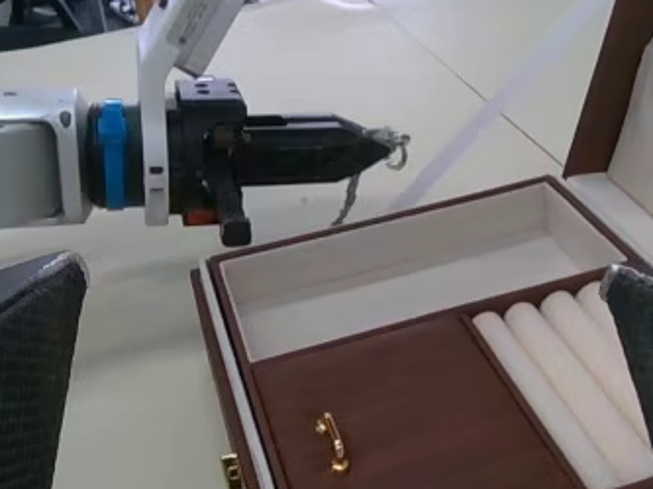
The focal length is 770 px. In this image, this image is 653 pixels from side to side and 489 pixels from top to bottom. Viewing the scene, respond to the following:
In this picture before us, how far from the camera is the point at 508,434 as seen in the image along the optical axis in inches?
9.05

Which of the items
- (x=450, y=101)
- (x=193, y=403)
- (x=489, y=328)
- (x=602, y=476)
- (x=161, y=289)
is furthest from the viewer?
(x=450, y=101)

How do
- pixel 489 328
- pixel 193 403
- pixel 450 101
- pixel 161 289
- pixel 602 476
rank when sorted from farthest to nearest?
pixel 450 101 > pixel 161 289 > pixel 193 403 > pixel 489 328 > pixel 602 476

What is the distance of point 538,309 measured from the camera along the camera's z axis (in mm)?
285

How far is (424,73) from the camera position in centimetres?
54.5

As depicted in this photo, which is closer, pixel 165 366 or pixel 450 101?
pixel 165 366

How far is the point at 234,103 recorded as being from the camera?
318mm

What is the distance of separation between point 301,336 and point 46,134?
131 millimetres

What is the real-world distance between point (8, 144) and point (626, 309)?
257 millimetres

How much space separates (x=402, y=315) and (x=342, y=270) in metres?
0.032

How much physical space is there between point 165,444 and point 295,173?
0.124 m

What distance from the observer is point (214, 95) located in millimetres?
321

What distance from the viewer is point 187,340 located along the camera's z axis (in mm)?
344

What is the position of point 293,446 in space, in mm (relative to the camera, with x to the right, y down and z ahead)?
(-11, 61, 232)

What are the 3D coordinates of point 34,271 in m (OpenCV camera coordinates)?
(-0.034, 0.003, 0.088)

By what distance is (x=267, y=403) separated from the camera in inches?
9.69

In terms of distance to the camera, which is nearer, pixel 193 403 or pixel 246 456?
pixel 246 456

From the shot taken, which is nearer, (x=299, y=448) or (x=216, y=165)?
(x=299, y=448)

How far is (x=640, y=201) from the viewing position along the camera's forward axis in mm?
328

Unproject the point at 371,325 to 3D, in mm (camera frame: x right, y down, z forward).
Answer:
(17, 33, 314)

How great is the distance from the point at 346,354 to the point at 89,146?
0.465 ft

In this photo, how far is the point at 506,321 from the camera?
28.0 cm

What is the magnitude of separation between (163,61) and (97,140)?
0.043 metres
